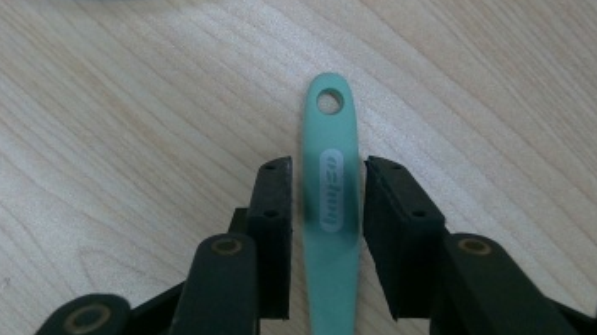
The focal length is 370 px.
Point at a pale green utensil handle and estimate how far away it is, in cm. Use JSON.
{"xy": [330, 241], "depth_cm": 9.7}
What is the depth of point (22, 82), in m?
0.113
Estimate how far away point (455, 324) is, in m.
0.064
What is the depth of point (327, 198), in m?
0.093
